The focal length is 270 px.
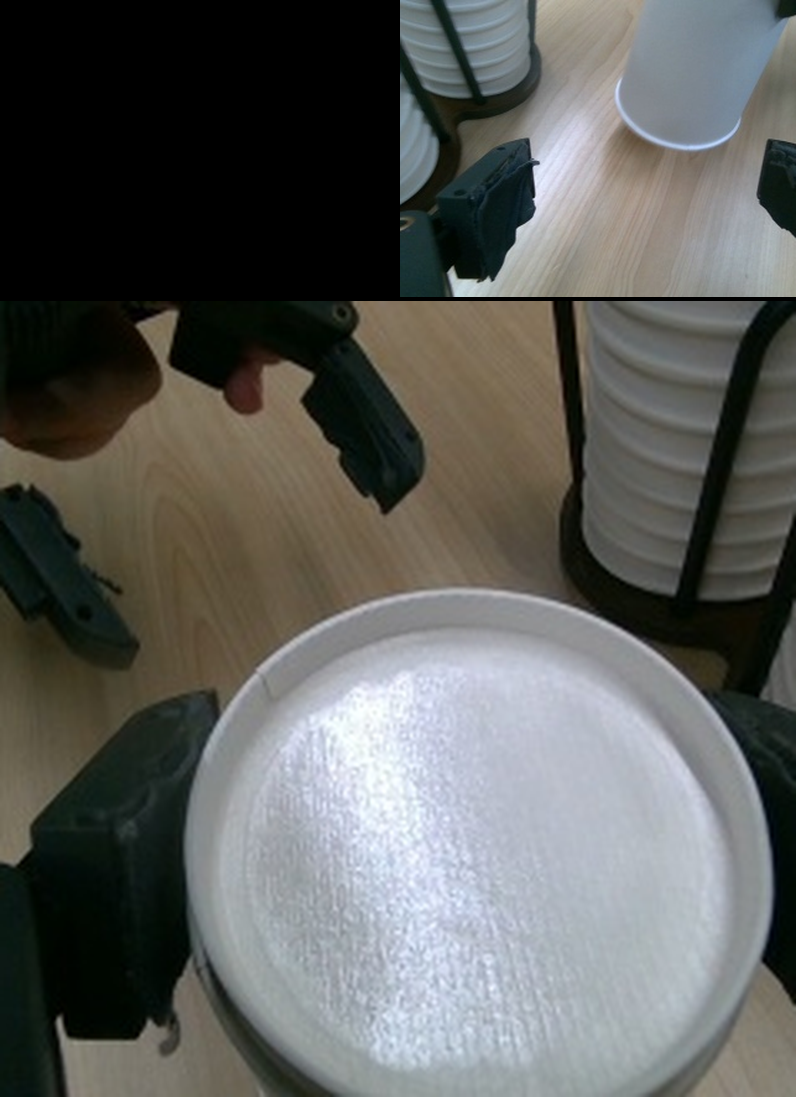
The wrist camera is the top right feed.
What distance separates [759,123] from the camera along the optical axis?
0.845ft

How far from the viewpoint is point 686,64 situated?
0.140m

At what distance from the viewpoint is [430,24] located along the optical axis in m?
0.150

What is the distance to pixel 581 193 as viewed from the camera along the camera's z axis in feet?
0.634

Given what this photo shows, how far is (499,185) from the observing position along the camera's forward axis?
0.249ft

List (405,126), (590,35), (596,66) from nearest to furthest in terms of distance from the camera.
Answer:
(405,126)
(596,66)
(590,35)

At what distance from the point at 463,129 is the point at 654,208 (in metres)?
0.151

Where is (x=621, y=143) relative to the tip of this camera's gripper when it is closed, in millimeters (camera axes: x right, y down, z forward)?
(0, -6, 109)

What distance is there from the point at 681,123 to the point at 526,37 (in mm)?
130

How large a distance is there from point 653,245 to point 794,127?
0.670ft

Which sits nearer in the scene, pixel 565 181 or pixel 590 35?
pixel 565 181

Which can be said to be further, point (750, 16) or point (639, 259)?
point (639, 259)

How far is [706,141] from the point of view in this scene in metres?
0.175

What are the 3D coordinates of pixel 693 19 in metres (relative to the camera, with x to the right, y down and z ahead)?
(0.045, -0.061, 0.123)

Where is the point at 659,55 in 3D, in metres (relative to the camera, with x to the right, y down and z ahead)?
(0.034, -0.052, 0.146)

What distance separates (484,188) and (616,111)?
175mm

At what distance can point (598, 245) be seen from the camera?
0.177 m

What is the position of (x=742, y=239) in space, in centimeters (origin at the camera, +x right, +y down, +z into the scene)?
(10.9, 6.9, 19.4)

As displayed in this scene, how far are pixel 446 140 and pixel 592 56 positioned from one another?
0.151 meters

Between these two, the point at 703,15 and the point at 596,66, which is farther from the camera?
the point at 596,66

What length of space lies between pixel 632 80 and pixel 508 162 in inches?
4.53

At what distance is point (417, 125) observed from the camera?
151 millimetres

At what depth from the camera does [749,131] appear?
0.819 ft

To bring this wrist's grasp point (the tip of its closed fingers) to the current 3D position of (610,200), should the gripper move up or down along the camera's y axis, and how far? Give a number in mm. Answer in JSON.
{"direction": "down", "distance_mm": 35}

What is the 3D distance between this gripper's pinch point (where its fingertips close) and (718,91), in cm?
7.0

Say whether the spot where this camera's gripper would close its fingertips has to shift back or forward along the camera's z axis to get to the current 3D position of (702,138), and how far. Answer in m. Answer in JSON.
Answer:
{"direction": "forward", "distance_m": 0.062}

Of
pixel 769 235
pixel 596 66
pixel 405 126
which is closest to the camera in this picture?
pixel 405 126
